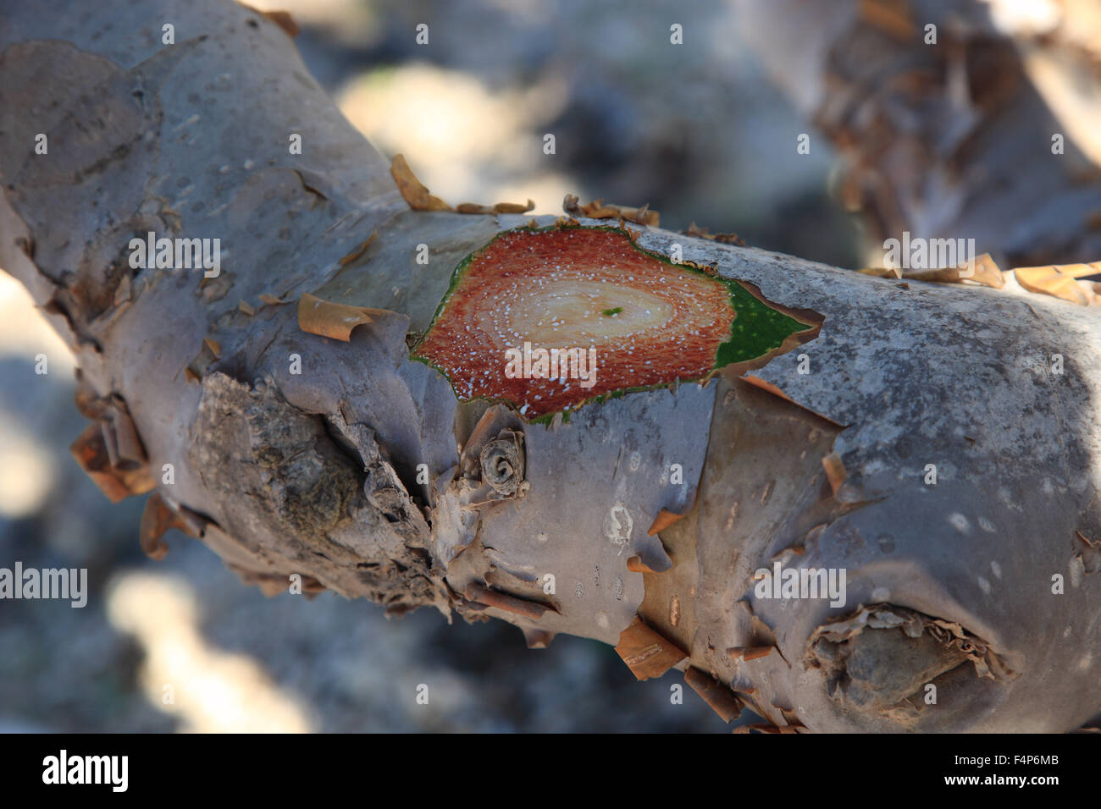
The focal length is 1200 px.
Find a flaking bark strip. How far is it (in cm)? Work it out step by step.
Pixel: (336, 317)
Endpoints: (298, 315), (401, 316)
Span in the image = √((401 - 298)² + (316 - 315)²) = 103 px
Real span ≈ 2.1 cm
Distance from the camera = focal length · real span / span in the image = 1200 · 2.1 / 103 = 24.5 cm
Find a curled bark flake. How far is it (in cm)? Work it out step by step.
Pixel: (610, 211)
Endpoints: (561, 204), (660, 218)
Span in the image = √((660 - 561)² + (218 - 204)²) = 100 px
Real span ≈ 2.2 cm
Distance from the camera = focal length · real span / span in the image = 1200 · 2.2 / 100 = 26.4 cm
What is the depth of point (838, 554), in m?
0.213
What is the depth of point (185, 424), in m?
0.264
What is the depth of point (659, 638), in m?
0.237
